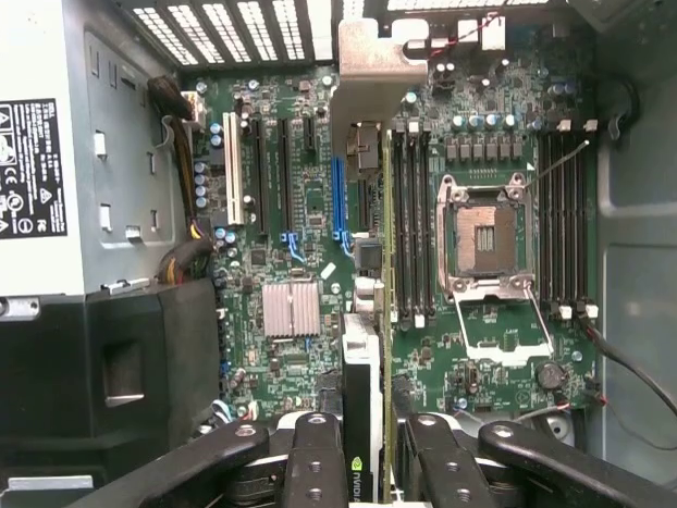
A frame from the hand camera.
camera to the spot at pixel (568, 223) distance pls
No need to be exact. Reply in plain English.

The spot at pixel (568, 223) lies at roughly 13 in from the camera.

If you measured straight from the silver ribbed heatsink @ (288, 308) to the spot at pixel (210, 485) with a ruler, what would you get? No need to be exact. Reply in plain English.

The silver ribbed heatsink @ (288, 308) and the spot at pixel (210, 485) are 10 in apart.

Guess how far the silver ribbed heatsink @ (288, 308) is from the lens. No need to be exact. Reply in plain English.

The depth of the silver ribbed heatsink @ (288, 308) is 14 in.

